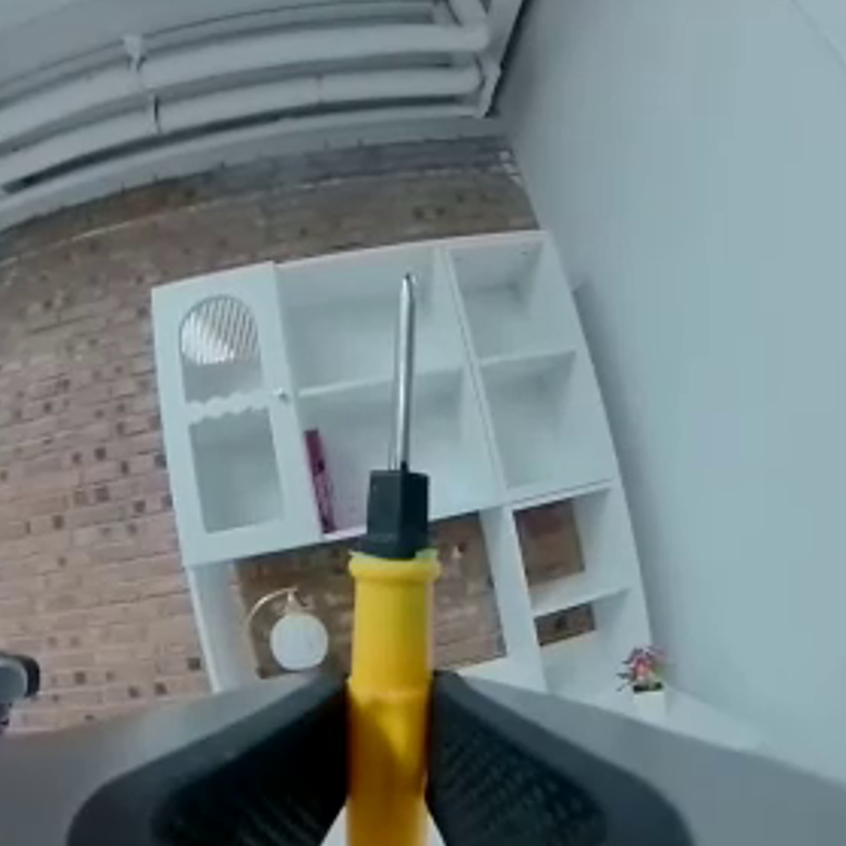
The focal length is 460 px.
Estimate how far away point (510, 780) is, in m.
0.071
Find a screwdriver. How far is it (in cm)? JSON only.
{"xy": [383, 717], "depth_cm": 9.7}
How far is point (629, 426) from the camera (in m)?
1.234
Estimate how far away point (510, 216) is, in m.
1.508
